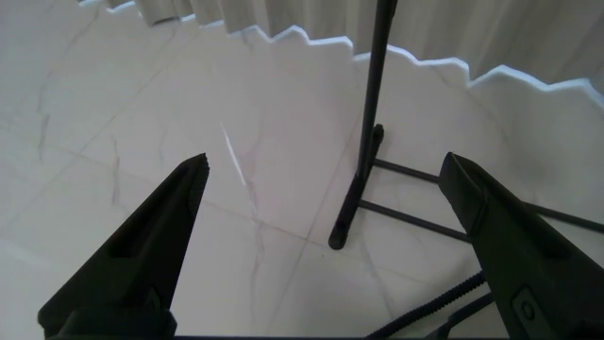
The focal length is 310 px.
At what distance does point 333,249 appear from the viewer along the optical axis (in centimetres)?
75.6

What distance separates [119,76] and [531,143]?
1.418m

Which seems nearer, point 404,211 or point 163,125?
point 404,211

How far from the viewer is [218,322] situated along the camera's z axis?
2.256 feet

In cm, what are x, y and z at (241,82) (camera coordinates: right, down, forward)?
(-21.2, -31.6, 110.0)

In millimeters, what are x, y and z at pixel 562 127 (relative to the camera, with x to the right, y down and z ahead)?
(775, -130, 899)

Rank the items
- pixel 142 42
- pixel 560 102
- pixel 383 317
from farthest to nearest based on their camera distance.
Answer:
pixel 142 42
pixel 560 102
pixel 383 317

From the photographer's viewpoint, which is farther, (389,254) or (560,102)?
(560,102)

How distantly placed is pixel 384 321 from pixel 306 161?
456 mm

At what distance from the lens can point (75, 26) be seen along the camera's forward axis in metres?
1.364

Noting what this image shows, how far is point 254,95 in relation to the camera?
41.76 inches

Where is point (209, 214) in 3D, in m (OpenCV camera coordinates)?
(-0.244, 0.119, 0.830)

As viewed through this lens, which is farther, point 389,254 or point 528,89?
point 528,89

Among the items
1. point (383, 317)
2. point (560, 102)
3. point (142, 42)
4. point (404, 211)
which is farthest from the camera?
point (142, 42)

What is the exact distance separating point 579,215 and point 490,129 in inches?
12.18

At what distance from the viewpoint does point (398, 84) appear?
1.044 m

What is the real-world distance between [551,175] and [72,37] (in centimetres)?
184.2

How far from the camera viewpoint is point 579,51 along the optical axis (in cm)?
87.7

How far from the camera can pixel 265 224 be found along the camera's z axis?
2.643 ft

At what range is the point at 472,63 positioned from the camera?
1.027 meters

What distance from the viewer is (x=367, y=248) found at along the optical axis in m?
0.751

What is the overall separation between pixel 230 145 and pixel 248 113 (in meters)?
0.138

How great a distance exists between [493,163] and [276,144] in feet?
2.038
